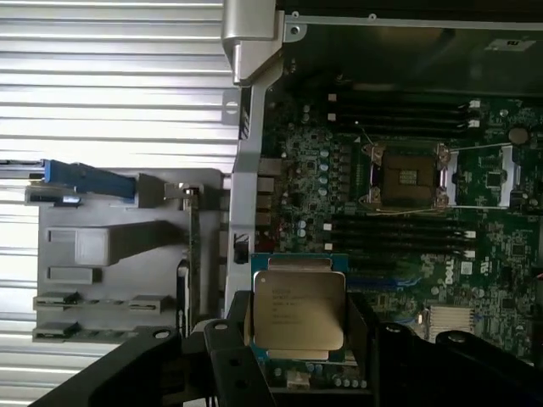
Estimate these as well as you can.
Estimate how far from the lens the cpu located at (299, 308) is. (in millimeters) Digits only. 136
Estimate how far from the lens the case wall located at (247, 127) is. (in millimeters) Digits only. 236
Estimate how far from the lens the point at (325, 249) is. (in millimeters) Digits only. 361
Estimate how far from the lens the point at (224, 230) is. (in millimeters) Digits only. 386
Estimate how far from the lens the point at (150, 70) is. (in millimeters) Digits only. 395
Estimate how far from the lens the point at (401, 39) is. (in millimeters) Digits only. 238
